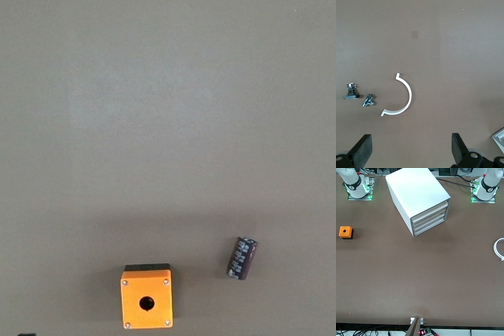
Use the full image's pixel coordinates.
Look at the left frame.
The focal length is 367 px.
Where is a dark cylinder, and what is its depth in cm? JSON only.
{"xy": [243, 256], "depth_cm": 55.7}
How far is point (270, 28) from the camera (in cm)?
51.9
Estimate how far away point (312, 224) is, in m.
0.57
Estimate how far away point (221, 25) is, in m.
0.52
